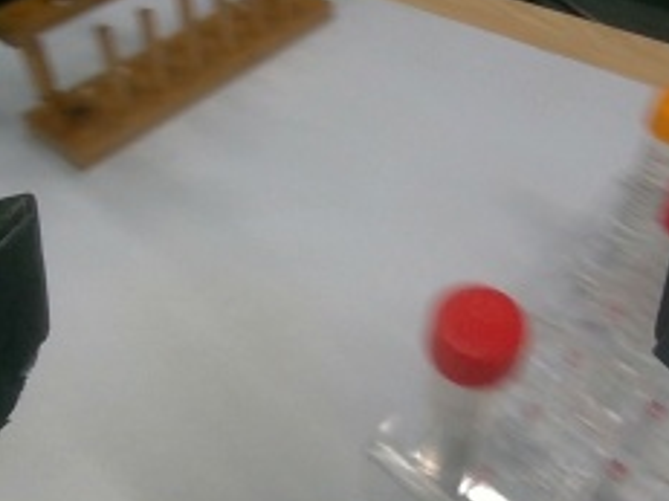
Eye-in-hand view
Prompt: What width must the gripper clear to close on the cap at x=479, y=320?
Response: 1.9 cm

